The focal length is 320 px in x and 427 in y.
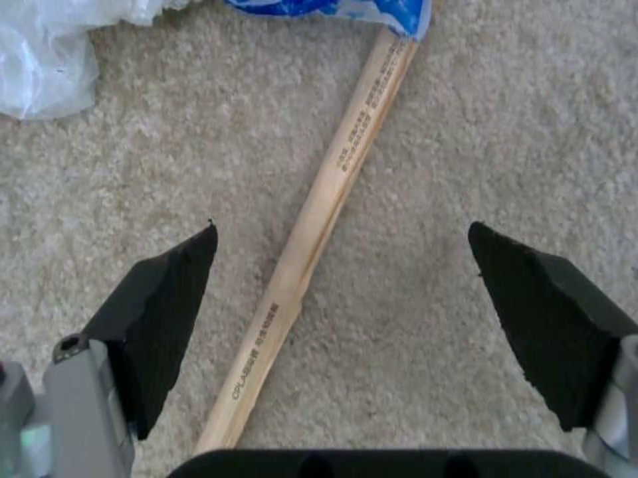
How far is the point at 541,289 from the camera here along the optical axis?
0.292 ft

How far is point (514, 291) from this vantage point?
101 millimetres

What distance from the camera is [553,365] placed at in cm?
8.5

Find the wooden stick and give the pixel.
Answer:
(313,220)

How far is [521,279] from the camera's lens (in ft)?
0.319

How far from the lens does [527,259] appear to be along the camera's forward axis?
95 mm

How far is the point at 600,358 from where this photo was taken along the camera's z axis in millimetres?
72

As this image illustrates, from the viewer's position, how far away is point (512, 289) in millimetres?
101
